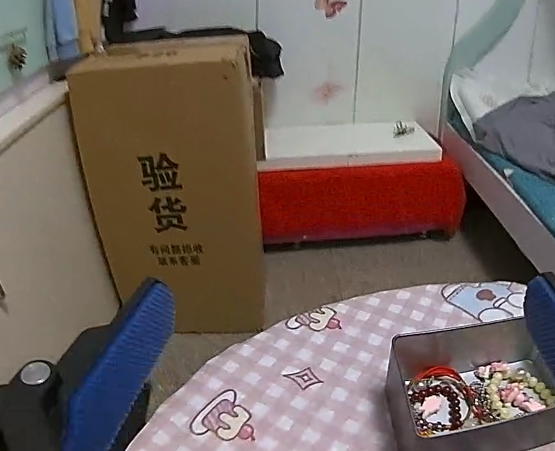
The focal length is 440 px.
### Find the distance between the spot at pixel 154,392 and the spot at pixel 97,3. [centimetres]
Around 111.2 cm.

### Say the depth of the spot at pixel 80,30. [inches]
Around 41.0 in.

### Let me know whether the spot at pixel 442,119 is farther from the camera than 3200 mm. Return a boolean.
False

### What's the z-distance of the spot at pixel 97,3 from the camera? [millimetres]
Around 1085 mm.

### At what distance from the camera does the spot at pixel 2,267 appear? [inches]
Around 28.7 in.

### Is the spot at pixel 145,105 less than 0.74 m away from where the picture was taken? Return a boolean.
False

